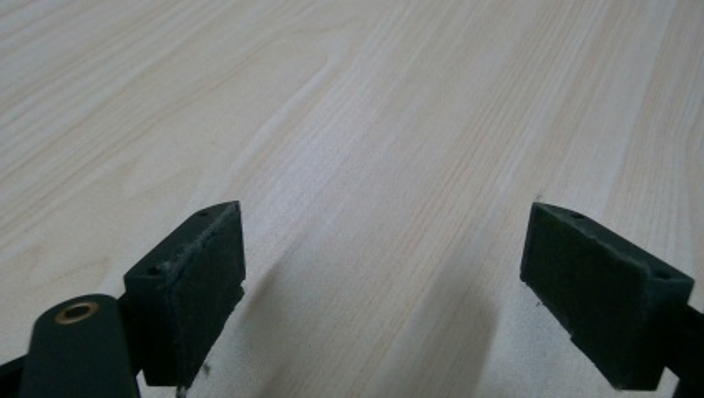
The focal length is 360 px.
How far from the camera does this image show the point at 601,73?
16.0cm

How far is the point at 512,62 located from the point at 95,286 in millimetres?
183

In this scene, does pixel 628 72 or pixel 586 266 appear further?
pixel 628 72

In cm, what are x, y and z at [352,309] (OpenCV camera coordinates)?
(0.0, 3.4, 11.1)

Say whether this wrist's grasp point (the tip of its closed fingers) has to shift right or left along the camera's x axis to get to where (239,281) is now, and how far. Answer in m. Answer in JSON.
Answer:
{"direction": "left", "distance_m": 0.038}

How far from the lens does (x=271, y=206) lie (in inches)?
4.96

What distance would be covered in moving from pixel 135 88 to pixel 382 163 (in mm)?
107

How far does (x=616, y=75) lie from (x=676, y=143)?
0.127 ft

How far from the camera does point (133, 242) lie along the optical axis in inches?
4.67

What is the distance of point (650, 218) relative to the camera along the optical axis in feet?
0.420

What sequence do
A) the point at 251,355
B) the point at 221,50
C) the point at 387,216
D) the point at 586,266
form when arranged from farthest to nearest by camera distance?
the point at 221,50 → the point at 387,216 → the point at 251,355 → the point at 586,266

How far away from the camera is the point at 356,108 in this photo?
147 millimetres

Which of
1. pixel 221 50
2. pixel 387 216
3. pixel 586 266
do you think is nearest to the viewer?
pixel 586 266

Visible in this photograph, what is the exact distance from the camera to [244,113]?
0.472 ft

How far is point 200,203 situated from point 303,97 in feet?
0.195

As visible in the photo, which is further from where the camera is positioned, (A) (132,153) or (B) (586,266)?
(A) (132,153)

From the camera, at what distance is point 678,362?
6.3 centimetres

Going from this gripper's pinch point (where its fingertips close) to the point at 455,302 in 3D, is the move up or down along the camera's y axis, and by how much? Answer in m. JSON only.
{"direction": "down", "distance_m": 0.025}

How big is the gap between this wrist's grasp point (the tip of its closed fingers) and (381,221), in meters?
0.011

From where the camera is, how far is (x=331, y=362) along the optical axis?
10.4cm

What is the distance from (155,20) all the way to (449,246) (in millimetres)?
166

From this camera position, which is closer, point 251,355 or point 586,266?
point 586,266

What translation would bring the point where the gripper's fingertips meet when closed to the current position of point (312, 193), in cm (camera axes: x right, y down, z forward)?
(-2.4, -1.0, 1.5)

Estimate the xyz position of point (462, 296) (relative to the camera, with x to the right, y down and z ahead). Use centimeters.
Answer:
(3.5, 3.1, 11.4)

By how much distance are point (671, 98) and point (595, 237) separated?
0.428 feet

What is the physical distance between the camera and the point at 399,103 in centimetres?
14.8

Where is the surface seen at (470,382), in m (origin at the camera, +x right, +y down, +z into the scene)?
(0.034, 0.053, 0.103)
